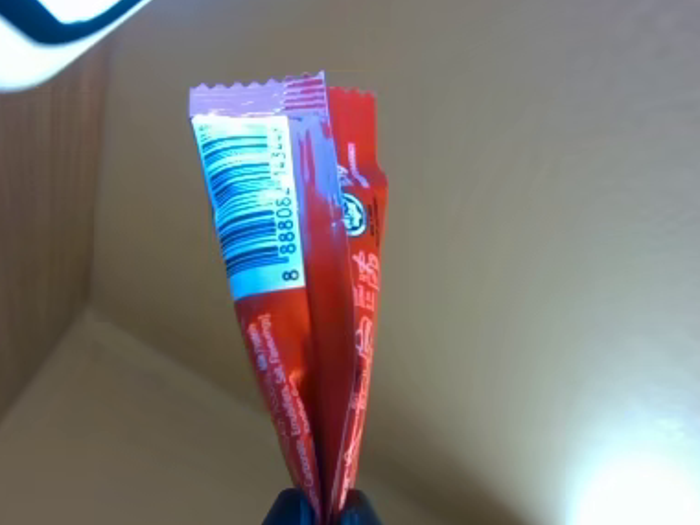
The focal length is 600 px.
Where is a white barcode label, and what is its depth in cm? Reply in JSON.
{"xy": [245, 150], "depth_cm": 9.7}
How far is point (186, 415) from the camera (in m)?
0.699
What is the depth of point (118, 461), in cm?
66.0
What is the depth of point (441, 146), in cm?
26.2
